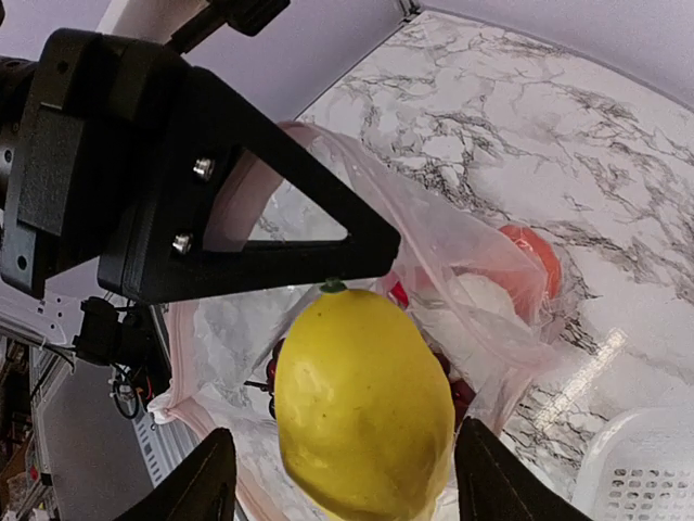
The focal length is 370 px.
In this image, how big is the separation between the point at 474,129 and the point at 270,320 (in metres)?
0.34

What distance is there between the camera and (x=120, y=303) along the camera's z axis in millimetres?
618

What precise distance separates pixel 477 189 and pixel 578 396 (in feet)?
0.78

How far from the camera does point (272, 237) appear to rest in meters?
0.50

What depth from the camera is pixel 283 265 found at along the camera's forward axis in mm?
110

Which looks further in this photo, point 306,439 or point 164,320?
point 164,320

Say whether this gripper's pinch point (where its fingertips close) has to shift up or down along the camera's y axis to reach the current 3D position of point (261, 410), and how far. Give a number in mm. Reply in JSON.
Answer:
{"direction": "down", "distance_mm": 123}

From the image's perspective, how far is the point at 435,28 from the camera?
543 mm

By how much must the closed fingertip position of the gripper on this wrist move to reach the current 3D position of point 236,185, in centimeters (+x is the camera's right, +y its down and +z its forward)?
(-3.1, -7.3, 1.2)

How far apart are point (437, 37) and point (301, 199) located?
0.36m

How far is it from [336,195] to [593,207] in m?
0.33

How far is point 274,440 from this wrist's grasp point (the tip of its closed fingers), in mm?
323

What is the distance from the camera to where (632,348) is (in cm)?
24.7

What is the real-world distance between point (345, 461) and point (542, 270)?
0.797 ft

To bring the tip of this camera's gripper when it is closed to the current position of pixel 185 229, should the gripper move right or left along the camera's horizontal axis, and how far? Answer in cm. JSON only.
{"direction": "left", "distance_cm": 4.2}

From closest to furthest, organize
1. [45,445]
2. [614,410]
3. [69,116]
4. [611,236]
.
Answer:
[69,116], [614,410], [611,236], [45,445]

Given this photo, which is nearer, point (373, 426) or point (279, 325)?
point (373, 426)

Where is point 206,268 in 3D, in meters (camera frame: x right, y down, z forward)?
(-0.037, 0.003, 0.101)

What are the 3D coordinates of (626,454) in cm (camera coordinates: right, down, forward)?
(23.7, 16.2, 21.4)

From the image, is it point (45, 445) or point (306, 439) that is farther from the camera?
point (45, 445)

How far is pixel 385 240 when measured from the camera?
0.12 meters

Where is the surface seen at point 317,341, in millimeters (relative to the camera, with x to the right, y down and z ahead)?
(-5, 22, 96)

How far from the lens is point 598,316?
0.902 feet

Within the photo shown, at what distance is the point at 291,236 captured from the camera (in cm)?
48.6

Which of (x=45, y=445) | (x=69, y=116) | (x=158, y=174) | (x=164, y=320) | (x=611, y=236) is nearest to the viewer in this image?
(x=69, y=116)

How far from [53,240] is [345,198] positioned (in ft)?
0.26

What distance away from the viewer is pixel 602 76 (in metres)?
0.36
